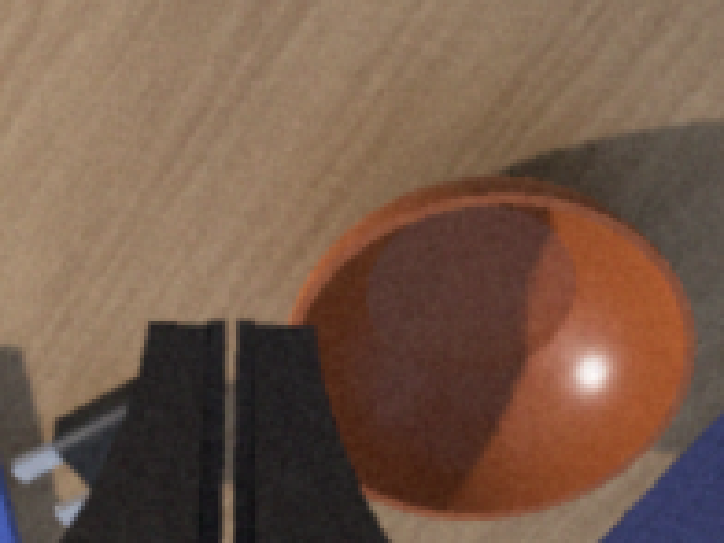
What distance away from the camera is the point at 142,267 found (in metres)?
0.504

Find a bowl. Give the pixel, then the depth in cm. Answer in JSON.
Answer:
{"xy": [496, 345], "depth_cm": 52.4}

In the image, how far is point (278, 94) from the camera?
47.5 cm

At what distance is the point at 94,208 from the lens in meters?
0.492

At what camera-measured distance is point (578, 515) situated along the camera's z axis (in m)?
0.570
